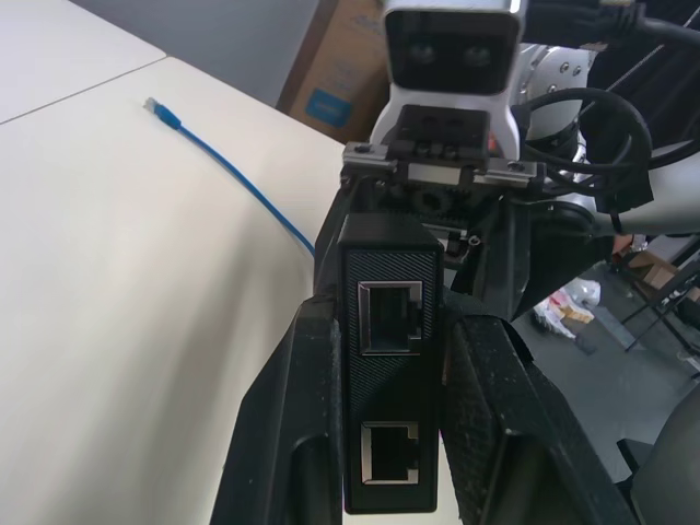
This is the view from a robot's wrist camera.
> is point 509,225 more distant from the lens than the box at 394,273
Yes.
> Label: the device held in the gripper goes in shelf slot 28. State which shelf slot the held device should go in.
The held device should go in shelf slot 28.
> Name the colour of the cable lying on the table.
Blue
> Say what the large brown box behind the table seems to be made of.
Cardboard
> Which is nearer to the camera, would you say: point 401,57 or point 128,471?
Point 401,57.
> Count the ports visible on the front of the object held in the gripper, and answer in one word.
Two
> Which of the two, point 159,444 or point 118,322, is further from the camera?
Point 118,322.
